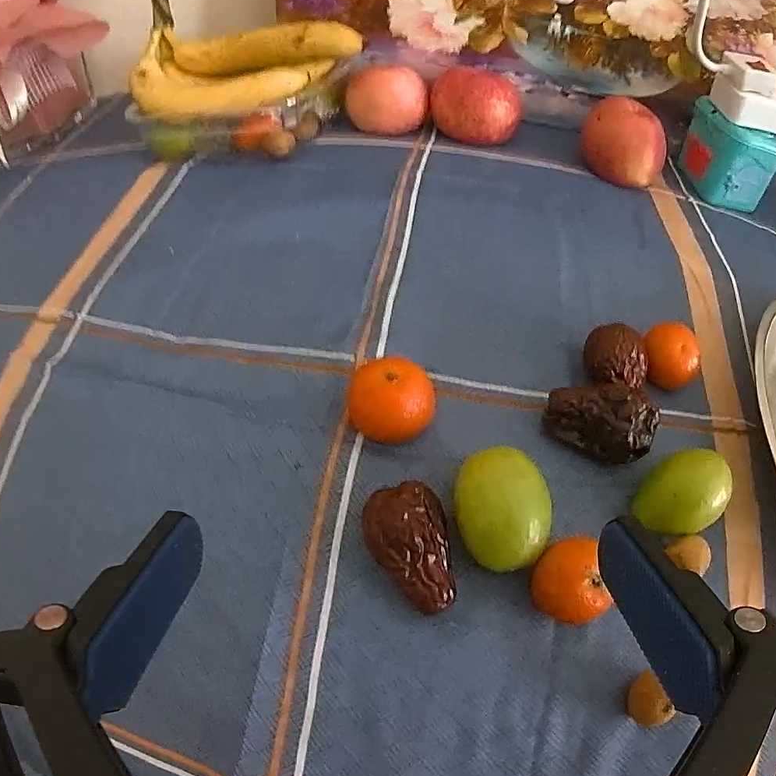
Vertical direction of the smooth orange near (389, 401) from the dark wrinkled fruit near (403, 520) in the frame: up
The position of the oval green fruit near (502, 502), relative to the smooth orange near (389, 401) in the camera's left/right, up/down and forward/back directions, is 1.7 in to the right, 1.4 in down and 1.1 in back.
